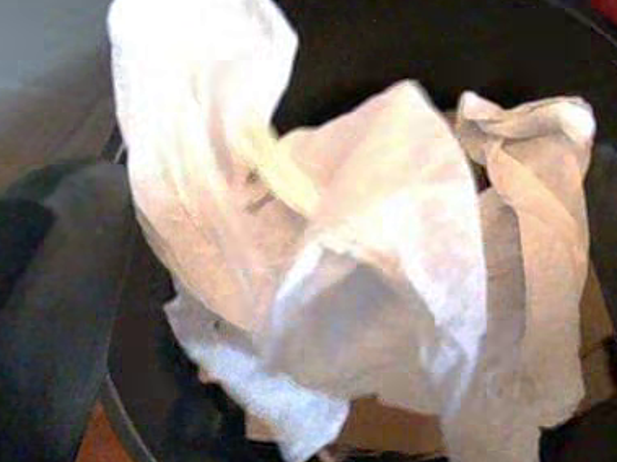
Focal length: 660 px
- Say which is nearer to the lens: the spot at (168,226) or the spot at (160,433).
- the spot at (168,226)
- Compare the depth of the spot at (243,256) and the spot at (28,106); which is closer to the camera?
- the spot at (243,256)
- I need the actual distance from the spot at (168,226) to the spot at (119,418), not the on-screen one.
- 0.232 m
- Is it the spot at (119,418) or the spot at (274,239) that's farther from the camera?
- the spot at (119,418)
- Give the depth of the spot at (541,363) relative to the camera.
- 0.099 m
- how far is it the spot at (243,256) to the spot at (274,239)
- 0.005 m
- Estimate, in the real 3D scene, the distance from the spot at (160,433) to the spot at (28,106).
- 0.206 m
